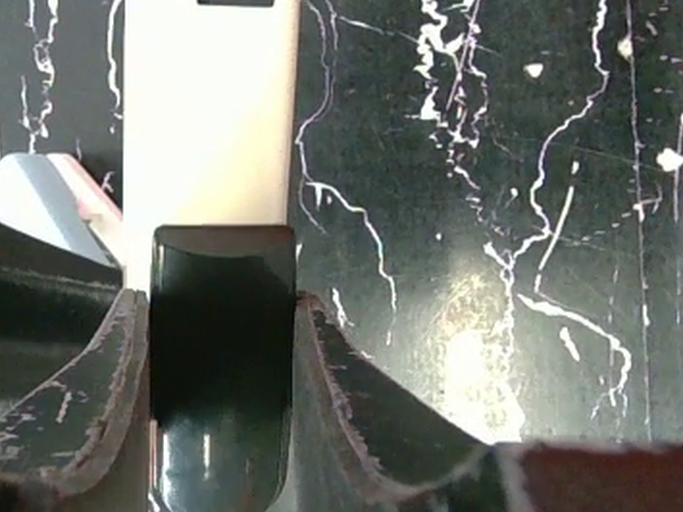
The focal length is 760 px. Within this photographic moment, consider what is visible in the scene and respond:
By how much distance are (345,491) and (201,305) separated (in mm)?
69

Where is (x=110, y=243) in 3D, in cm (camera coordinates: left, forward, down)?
(9.7, 30.7, -0.5)

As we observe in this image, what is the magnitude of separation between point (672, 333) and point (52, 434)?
0.210 metres

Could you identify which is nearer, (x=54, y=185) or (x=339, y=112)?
(x=339, y=112)

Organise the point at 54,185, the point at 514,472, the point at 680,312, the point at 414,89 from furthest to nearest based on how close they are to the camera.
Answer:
the point at 54,185, the point at 414,89, the point at 680,312, the point at 514,472

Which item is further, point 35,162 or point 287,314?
point 35,162

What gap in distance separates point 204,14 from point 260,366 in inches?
2.50

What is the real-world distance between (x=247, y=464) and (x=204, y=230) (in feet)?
0.149

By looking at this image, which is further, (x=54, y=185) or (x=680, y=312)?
(x=54, y=185)

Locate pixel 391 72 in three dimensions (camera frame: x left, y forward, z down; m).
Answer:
(-0.017, 0.270, -0.065)

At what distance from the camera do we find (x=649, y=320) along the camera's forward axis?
9.66 inches

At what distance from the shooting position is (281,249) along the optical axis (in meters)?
0.134

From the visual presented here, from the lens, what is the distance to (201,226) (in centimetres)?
13.4

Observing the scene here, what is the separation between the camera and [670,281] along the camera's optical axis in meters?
0.241

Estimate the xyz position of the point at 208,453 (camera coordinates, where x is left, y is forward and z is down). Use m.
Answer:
(0.025, 0.140, 0.037)

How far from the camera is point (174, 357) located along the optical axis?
0.438 ft

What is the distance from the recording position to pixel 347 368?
10.4 cm

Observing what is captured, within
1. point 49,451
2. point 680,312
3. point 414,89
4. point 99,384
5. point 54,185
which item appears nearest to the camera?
point 49,451

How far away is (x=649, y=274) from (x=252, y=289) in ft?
0.509

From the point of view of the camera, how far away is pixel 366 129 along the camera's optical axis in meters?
0.277

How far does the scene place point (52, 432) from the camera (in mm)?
79

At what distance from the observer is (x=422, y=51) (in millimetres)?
264

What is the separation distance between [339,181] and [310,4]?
0.067m
